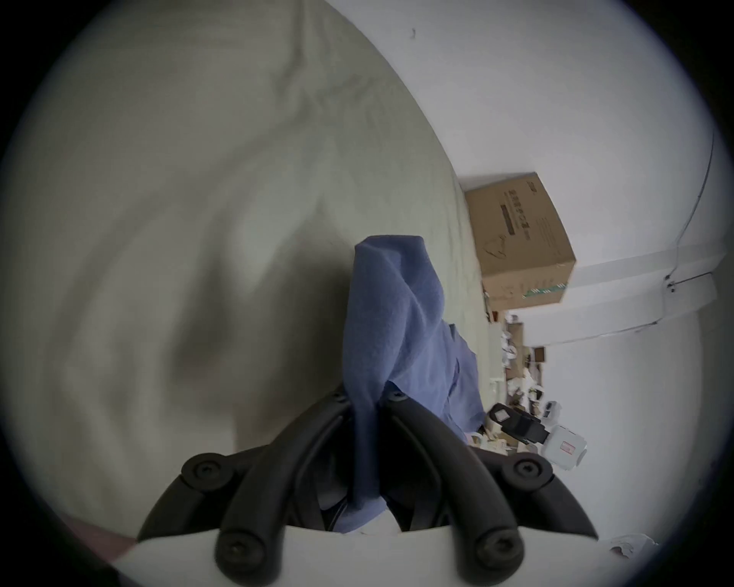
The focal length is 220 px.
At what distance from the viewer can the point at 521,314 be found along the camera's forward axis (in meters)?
2.353

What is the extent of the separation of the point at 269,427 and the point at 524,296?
1319 millimetres

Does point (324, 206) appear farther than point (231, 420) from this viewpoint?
Yes

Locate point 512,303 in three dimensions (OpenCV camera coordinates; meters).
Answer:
(0.865, 0.052, 1.118)

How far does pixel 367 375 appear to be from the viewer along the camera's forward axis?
0.306 feet

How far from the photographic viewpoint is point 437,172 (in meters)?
0.547

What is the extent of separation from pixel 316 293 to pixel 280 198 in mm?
65

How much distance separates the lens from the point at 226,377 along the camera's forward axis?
0.083 metres

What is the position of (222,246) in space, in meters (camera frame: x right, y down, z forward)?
(-0.072, -0.024, 0.091)

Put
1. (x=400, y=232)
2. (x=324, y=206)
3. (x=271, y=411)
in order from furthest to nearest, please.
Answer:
(x=400, y=232) → (x=324, y=206) → (x=271, y=411)

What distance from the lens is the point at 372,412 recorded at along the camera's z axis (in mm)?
86

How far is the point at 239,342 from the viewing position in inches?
3.64

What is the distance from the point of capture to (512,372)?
62.10 inches

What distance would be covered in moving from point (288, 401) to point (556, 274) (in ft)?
3.844

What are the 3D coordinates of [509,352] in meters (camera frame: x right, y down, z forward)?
(0.742, 0.302, 0.957)

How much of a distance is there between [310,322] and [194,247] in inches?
3.13

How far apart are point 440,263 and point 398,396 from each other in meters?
0.319

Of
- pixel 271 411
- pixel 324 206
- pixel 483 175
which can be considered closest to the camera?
pixel 271 411

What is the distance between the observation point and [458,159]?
964 mm

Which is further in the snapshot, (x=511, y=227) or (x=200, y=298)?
(x=511, y=227)

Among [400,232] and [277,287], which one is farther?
[400,232]

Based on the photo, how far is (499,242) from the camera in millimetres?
933

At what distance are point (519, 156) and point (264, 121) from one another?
1317mm
